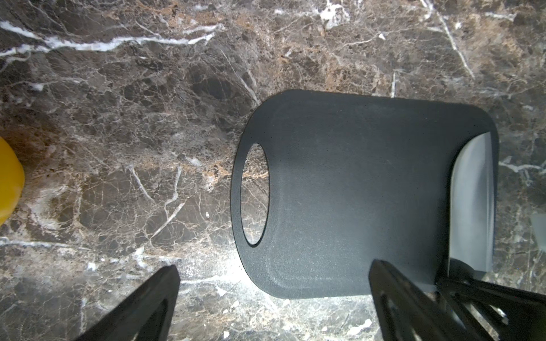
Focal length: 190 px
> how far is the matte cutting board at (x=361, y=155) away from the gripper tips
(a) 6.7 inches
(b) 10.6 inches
(a) 6.7 inches
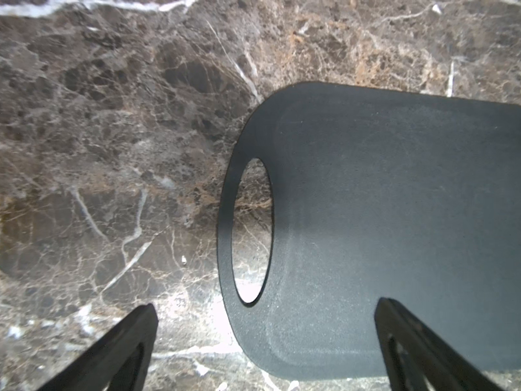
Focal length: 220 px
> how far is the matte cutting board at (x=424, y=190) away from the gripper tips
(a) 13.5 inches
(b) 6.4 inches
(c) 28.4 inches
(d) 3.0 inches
(b) 6.4 inches
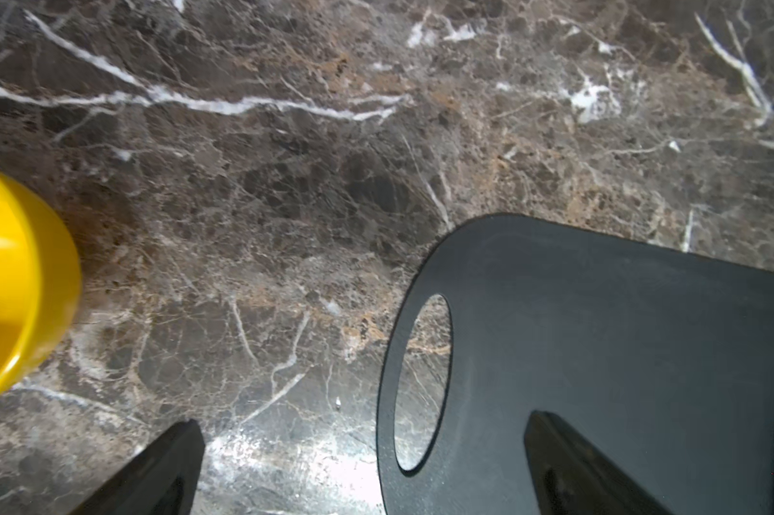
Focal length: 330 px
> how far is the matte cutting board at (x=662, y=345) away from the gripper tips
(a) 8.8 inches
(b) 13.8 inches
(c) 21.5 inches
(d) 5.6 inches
(a) 8.8 inches
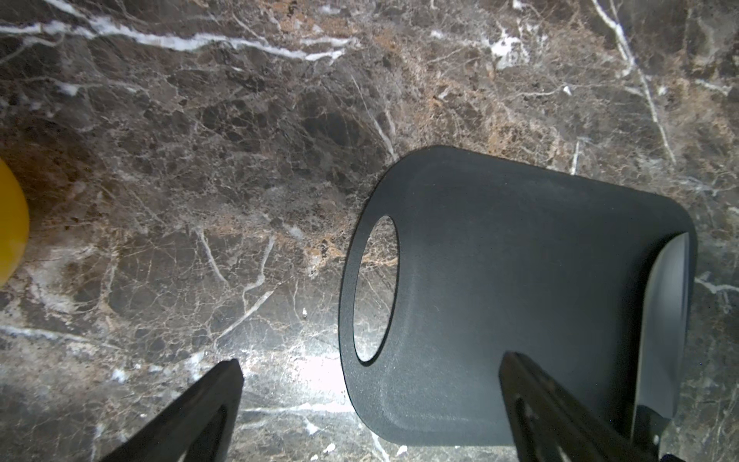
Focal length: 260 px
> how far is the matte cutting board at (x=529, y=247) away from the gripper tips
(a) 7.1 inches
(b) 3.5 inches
(a) 7.1 inches
